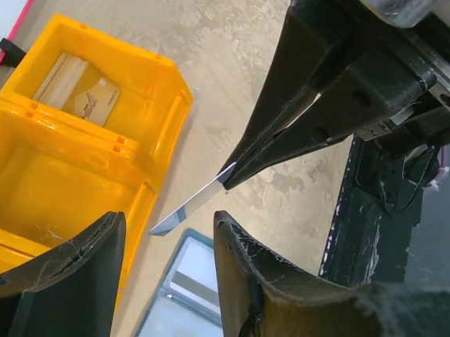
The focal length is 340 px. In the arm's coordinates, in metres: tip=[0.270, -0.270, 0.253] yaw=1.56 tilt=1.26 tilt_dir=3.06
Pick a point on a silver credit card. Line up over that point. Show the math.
Silver credit card: at (213, 187)
Spot straight below the gripper: (130, 277)
Error right in the picture ≈ 0.037 m
Error up in the picture ≈ 0.036 m
Picture right, in the arm's axes = (cos(yaw), sin(yaw)) = (cos(1.56), sin(1.56)) = (0.011, 1.000)
Picture up, in the arm's axes = (-sin(yaw), cos(yaw)) = (-1.000, 0.011)
Move = error right × picture right + error up × picture up = 0.037 × (0.011, 1.000) + 0.036 × (-1.000, 0.011) = (-0.036, 0.037) m
Target = tip + move = (0.270, -0.270) + (-0.036, 0.037) = (0.234, -0.233) m
Distance to move = √((-0.036)² + 0.037²) = 0.052 m
Lined up already (within 0.02 m)? 0.052 ≥ 0.02, so no
